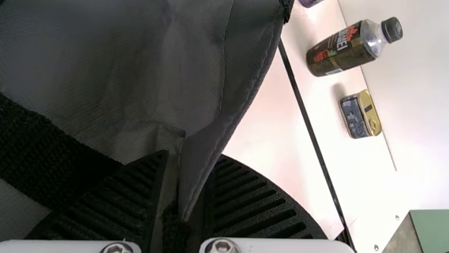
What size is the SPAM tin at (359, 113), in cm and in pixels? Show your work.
Real span ≈ 9.2 cm
Edges: (353, 95), (367, 136)
Span in the image = sqrt((367 - 353)^2 + (136 - 95)^2) = 43 px
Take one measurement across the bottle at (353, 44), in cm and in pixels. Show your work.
Real span ≈ 7.4 cm
Edges: (345, 28), (363, 64)
Span in the image = sqrt((363 - 345)^2 + (64 - 28)^2) = 40 px
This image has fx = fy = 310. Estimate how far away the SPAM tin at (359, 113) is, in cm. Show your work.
Depth = focal length * real span / span in the image = 310 * 9.2 / 43 = 66.3 cm
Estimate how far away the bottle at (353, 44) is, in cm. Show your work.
Depth = focal length * real span / span in the image = 310 * 7.4 / 40 = 57.4 cm
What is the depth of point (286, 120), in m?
0.535
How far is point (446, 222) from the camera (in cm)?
210.1
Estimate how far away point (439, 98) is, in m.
0.673
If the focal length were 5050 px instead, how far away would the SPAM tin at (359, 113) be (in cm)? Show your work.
Depth = focal length * real span / span in the image = 5050 * 9.2 / 43 = 1080.5 cm
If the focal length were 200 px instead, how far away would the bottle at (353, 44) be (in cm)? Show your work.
Depth = focal length * real span / span in the image = 200 * 7.4 / 40 = 37.0 cm
